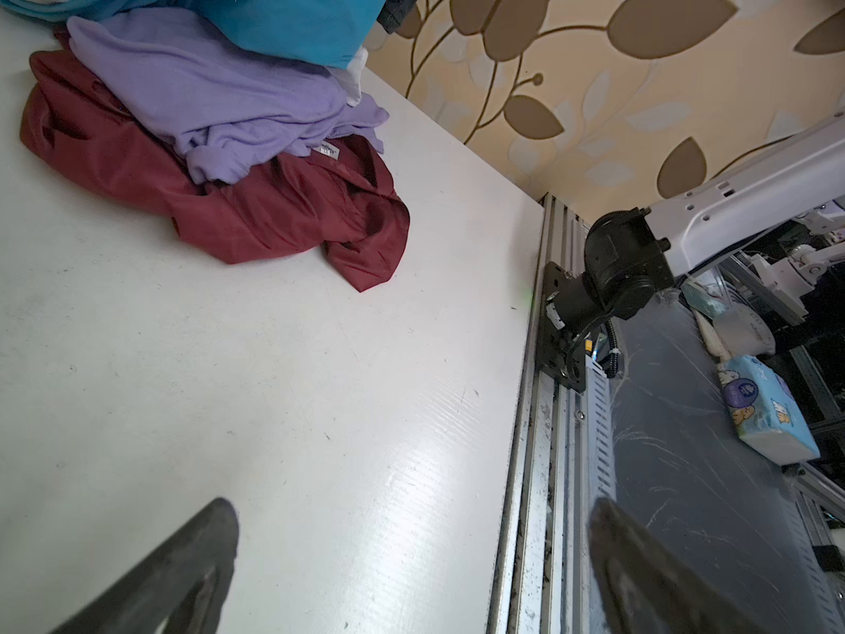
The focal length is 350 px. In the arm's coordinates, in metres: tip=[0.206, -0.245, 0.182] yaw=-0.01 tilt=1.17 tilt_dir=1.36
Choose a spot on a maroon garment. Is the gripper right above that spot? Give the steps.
Maroon garment: pixel (301, 203)
Where the gripper would land: (290, 573)
Error right in the picture ~ -0.052 m (measured in the arm's xy plane; from this camera angle, the point appears right of the landing spot)
Error up in the picture ~ 0.267 m
Picture right, in the arm's axes = (cos(yaw), sin(yaw)) = (cos(-0.01), sin(-0.01)) = (1.000, -0.010)
Picture up, in the arm's axes = (-sin(yaw), cos(yaw)) = (0.010, 1.000)
Move = error right * picture right + error up * picture up = -0.052 * (1.000, -0.010) + 0.267 * (0.010, 1.000) = (-0.049, 0.268) m
Target = tip + move = (0.206, -0.245) + (-0.049, 0.268) = (0.157, 0.023) m
Length of the move = sqrt((-0.049)**2 + 0.268**2) = 0.272 m
Lined up (within 0.02 m)? 0.272 >= 0.02, so no
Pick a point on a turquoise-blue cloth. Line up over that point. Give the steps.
Turquoise-blue cloth: pixel (315, 31)
Where the gripper would land: (290, 573)
Error right in the picture ~ -0.074 m (measured in the arm's xy plane; from this camera angle, the point appears right of the landing spot)
Error up in the picture ~ 0.328 m
Picture right, in the arm's axes = (cos(yaw), sin(yaw)) = (cos(-0.01), sin(-0.01)) = (1.000, -0.010)
Picture up, in the arm's axes = (-sin(yaw), cos(yaw)) = (0.010, 1.000)
Move = error right * picture right + error up * picture up = -0.074 * (1.000, -0.010) + 0.328 * (0.010, 1.000) = (-0.071, 0.329) m
Target = tip + move = (0.206, -0.245) + (-0.071, 0.329) = (0.135, 0.084) m
Length of the move = sqrt((-0.071)**2 + 0.329**2) = 0.337 m
Lined up before the move (within 0.02 m)? 0.337 >= 0.02, so no
